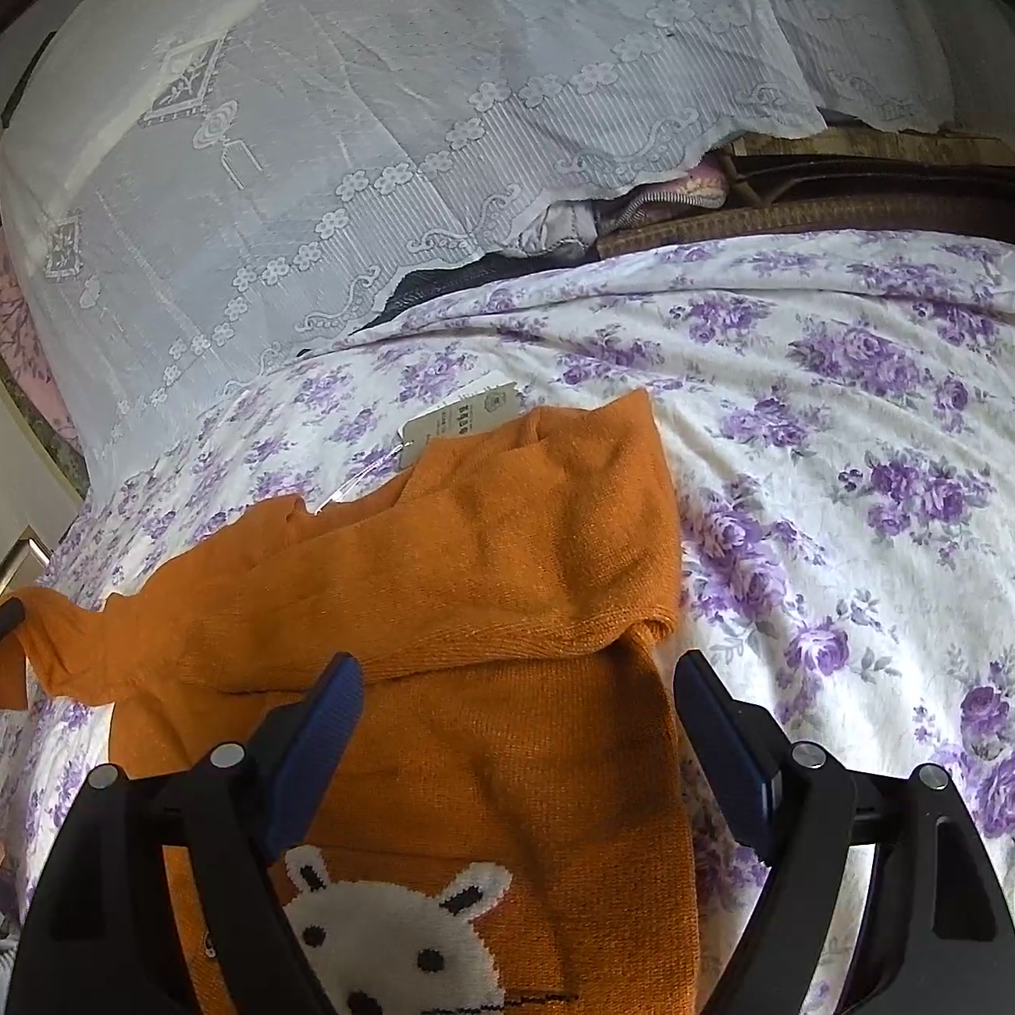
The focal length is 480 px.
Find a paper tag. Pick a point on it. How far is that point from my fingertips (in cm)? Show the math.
Where the fingertips would meet: pixel (524, 664), depth ≈ 12.9 cm
Paper tag: pixel (476, 414), depth ≈ 30.3 cm
Forward = object depth - fingertip depth = 30.3 - 12.9 = 17.4 cm
Right of the fingertips ≈ -3.0 cm
Down from the fingertips ≈ -11.2 cm
Distance = √(forward² + right² + down²) = √(17.4² + (-3.0)² + (-11.2)²) = 20.9 cm
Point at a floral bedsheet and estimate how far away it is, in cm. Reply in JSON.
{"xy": [901, 428], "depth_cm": 15.4}
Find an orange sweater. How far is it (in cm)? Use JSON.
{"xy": [502, 590], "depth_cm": 17.0}
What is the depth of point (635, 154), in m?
0.386
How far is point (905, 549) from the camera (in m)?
0.124
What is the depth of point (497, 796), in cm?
11.6
